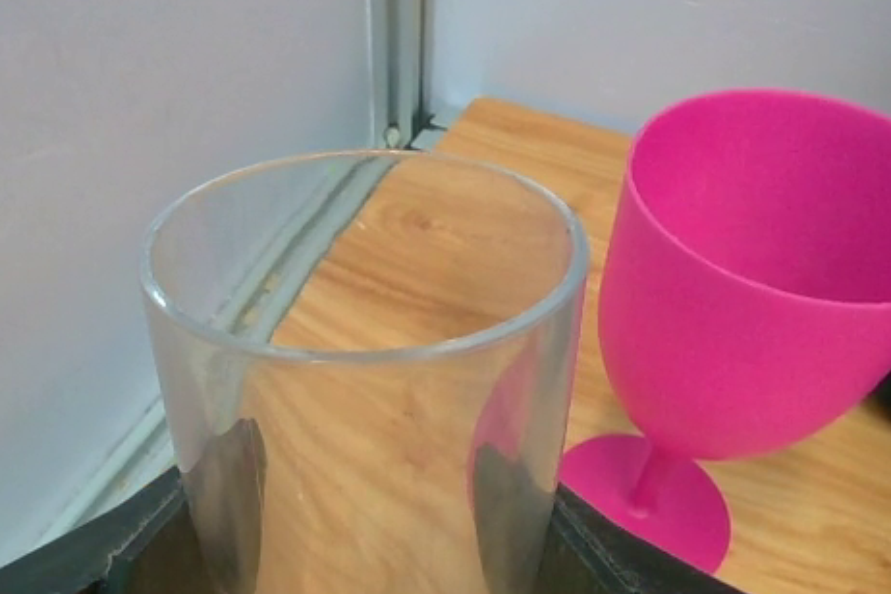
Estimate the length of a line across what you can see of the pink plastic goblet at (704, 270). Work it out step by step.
Physical size ≈ 8.1 cm
Opposite edges: (621, 196), (854, 404)
Size in pixels = √((854 - 621)² + (404 - 196)²) = 312 px
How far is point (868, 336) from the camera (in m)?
0.163
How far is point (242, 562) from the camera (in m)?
0.101
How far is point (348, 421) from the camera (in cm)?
7.9
